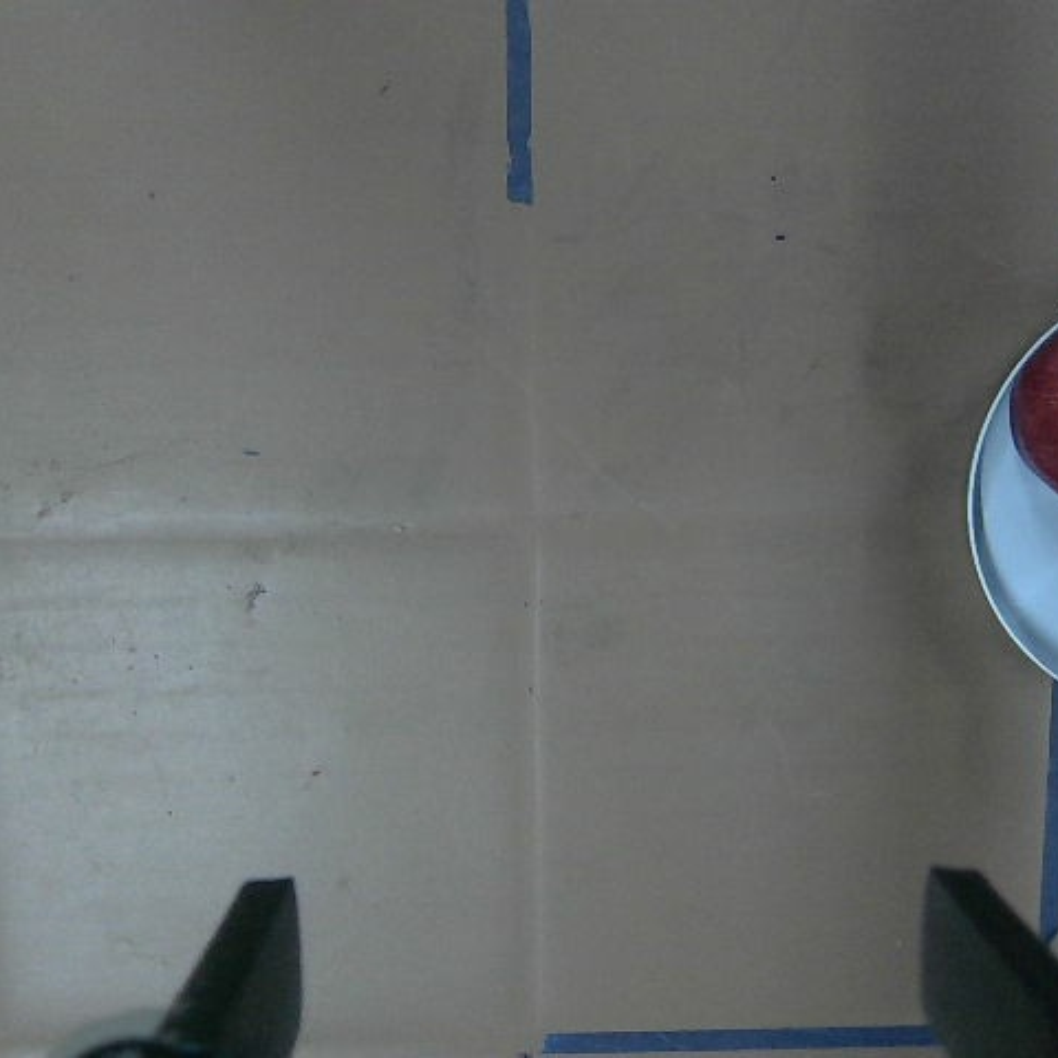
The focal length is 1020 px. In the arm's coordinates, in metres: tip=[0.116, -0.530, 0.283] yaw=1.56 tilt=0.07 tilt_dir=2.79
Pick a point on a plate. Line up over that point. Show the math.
Plate: at (1037, 541)
Going straight down, the gripper lands at: (549, 640)
Error right in the image ≈ 0.206 m
Error up in the image ≈ 0.039 m
Image right, in the arm's axes = (cos(yaw), sin(yaw)) = (cos(1.56), sin(1.56)) = (0.011, 1.000)
Image up, in the arm's axes = (-sin(yaw), cos(yaw)) = (-1.000, 0.011)
Move = error right * image right + error up * image up = 0.206 * (0.011, 1.000) + 0.039 * (-1.000, 0.011) = (-0.037, 0.206) m
Goal = tip + move = (0.116, -0.530) + (-0.037, 0.206) = (0.079, -0.324) m
Distance to move = sqrt((-0.037)^2 + 0.206^2) = 0.209 m
Lined up already (within 0.02 m)? 0.209 >= 0.02, so no
